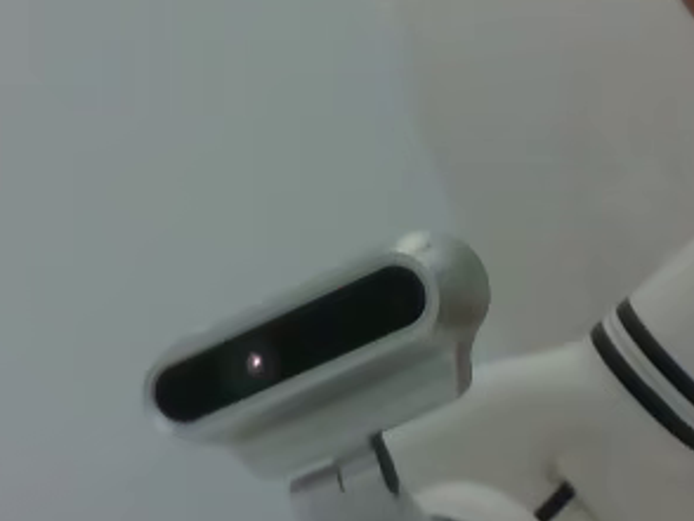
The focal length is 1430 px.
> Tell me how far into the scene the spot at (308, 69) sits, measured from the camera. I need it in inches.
32.5 inches.
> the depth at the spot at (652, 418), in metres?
0.522 metres.
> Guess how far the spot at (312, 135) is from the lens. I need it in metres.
0.819 metres.
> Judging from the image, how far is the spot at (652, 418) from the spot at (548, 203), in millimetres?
1464 millimetres.
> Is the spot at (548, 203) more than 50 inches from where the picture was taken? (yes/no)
Yes.
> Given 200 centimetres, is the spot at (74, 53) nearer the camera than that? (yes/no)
Yes.
